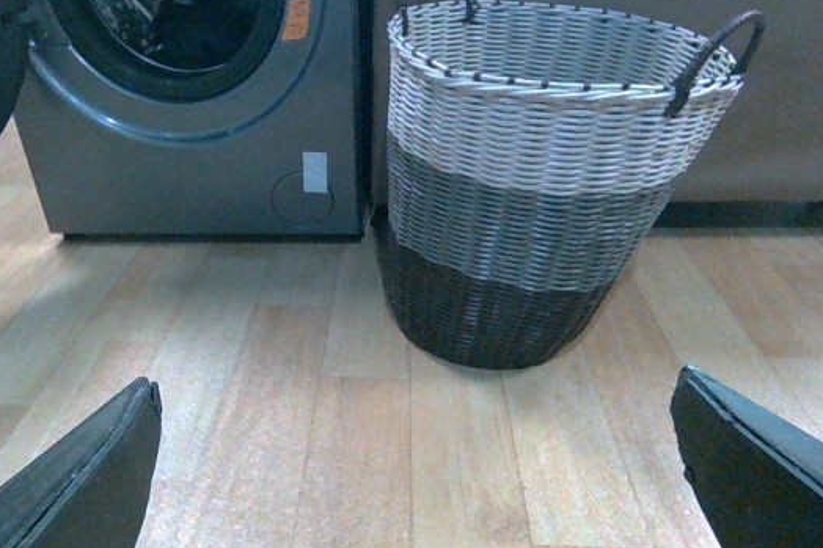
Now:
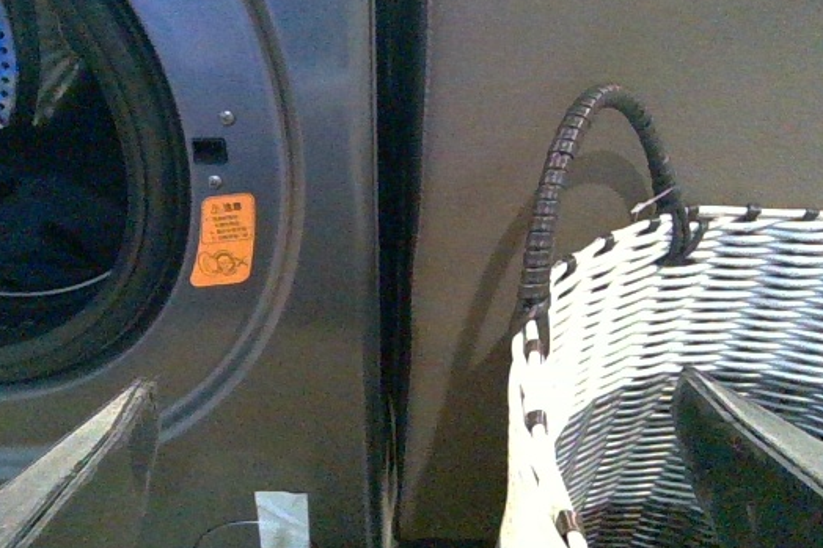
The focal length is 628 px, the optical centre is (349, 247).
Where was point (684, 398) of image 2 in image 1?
on the gripper
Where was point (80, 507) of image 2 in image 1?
on the gripper
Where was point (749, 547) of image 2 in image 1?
on the gripper
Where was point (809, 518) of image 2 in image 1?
on the gripper
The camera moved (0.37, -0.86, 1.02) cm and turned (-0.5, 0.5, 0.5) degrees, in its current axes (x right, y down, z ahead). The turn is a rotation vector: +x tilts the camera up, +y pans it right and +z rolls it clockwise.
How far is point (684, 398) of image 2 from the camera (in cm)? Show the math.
In image 1: it moves with the camera, so can't triangulate
Estimated depth ≈ 9.7 cm
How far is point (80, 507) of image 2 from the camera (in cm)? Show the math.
In image 1: it moves with the camera, so can't triangulate
Estimated depth ≈ 7.7 cm
